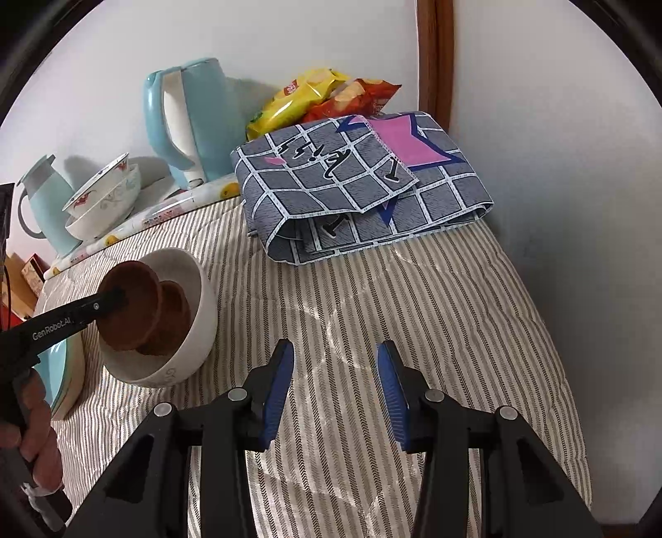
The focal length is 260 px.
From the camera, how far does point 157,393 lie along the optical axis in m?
0.174

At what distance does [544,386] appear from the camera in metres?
0.149

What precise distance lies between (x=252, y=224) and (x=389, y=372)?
219mm

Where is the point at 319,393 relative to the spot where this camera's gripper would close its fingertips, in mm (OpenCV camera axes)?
(-14, 45, 44)

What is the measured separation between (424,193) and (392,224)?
0.051m

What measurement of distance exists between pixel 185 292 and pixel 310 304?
11.1 centimetres

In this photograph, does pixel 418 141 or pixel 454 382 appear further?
pixel 418 141

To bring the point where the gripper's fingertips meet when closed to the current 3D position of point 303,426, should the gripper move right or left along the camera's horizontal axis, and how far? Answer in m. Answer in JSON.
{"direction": "left", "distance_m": 0.024}

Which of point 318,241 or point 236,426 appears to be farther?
point 318,241

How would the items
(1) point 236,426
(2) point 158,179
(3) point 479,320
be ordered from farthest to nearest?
(2) point 158,179 → (3) point 479,320 → (1) point 236,426

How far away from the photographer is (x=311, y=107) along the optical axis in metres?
0.312

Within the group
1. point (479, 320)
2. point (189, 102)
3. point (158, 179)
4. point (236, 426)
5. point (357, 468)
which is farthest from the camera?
point (158, 179)

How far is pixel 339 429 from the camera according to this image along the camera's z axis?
15.6 cm

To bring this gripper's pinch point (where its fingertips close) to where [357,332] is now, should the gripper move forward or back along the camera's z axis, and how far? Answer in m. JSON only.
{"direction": "forward", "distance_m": 0.069}

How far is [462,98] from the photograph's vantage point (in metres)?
0.339

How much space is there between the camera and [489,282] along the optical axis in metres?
0.213

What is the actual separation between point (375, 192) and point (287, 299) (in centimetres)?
13.8

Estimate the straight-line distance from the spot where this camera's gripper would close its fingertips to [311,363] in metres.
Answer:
0.066

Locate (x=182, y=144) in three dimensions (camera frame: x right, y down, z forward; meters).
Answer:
(-0.210, -0.188, 0.264)

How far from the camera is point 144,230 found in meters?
0.314

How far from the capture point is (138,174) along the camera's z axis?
33.9cm

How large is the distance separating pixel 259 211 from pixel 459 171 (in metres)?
0.214

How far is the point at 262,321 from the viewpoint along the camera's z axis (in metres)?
0.211

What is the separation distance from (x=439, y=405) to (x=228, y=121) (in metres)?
0.403

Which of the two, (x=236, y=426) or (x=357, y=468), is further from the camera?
(x=357, y=468)

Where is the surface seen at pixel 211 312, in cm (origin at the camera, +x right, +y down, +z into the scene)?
(-9.2, 2.2, 17.1)

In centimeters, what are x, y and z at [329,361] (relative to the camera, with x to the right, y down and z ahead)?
(-0.5, 6.0, 18.7)
